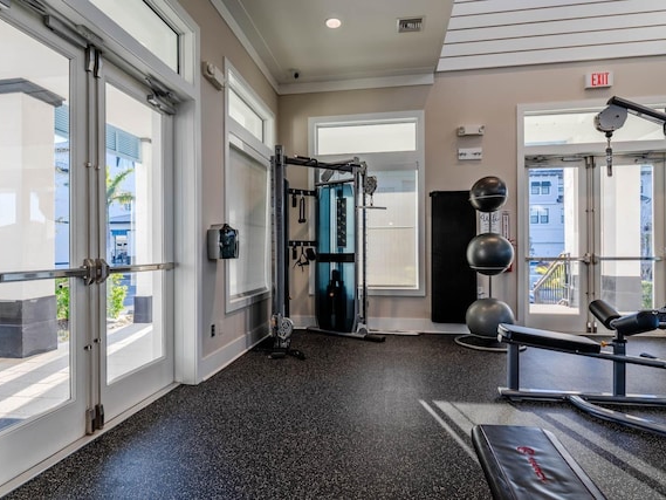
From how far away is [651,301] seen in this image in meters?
5.09

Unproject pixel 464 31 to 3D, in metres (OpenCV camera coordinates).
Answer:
(1.71, -2.86, 4.97)

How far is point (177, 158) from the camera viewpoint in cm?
316

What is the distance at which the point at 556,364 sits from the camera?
3.81 m

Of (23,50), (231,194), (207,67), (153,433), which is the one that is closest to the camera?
(23,50)

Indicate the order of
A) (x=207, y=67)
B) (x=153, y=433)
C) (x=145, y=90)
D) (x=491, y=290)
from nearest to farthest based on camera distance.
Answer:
(x=153, y=433) < (x=145, y=90) < (x=207, y=67) < (x=491, y=290)

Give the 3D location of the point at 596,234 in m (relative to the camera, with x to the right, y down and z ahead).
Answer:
(3.52, -0.20, 5.11)

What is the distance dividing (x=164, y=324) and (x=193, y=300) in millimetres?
292

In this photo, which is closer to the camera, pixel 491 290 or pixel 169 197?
pixel 169 197

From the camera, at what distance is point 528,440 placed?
4.60ft

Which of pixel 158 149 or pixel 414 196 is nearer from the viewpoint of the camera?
pixel 158 149

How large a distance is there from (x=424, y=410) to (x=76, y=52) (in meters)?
3.13

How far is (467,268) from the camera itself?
16.8 feet

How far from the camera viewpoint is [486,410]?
2651 mm

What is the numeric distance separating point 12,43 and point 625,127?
6.40 m

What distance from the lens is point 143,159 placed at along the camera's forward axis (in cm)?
284

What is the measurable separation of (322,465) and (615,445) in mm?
1676

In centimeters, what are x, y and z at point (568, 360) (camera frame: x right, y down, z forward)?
(244, 114, 396)

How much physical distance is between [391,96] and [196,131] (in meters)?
3.18

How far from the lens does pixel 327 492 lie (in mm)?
1731

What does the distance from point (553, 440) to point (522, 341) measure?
1466mm

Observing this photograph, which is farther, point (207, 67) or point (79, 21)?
point (207, 67)

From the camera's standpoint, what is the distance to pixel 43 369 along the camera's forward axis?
2.01 meters
